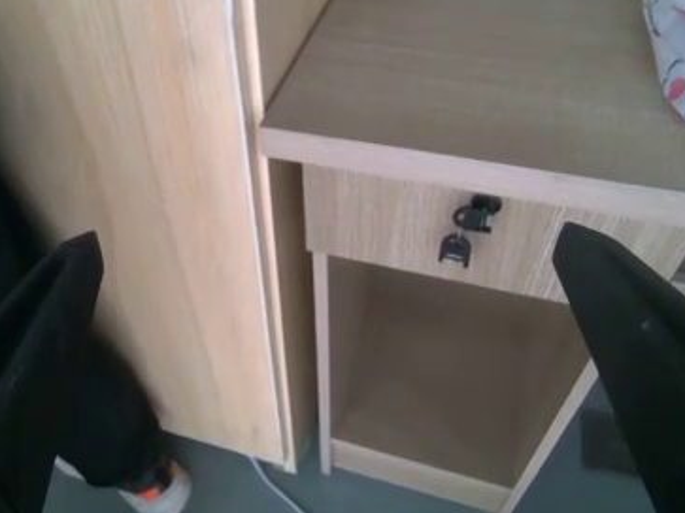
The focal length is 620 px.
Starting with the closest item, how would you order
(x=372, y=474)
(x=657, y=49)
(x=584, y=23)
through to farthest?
1. (x=657, y=49)
2. (x=584, y=23)
3. (x=372, y=474)

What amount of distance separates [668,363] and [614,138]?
0.401 metres

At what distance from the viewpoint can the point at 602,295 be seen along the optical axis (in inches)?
4.71

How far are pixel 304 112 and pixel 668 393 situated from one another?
403 mm

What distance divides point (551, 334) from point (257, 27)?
0.569 metres

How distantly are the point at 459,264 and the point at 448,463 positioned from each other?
0.452 m

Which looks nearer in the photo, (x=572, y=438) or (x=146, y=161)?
(x=146, y=161)

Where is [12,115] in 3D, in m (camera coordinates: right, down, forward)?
(-0.282, -0.121, 0.508)

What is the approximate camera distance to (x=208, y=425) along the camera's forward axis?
855mm

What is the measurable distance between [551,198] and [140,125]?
0.311 metres

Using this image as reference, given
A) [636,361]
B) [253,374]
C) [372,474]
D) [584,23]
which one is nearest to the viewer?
[636,361]

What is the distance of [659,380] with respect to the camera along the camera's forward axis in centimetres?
10.2

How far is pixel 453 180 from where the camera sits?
1.492ft

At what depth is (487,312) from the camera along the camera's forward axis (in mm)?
1029

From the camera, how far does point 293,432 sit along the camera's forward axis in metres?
0.843

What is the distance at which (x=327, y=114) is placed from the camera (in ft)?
1.551

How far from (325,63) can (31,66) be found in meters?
0.233

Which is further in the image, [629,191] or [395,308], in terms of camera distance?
[395,308]

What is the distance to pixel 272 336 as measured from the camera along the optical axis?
2.185 ft

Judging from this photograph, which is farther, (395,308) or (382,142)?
(395,308)

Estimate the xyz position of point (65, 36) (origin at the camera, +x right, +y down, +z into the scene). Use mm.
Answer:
(-202, -161, 439)

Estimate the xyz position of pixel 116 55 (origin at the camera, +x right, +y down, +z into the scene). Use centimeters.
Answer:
(-16.4, -14.6, 44.1)

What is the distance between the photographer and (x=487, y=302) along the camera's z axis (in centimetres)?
104.2
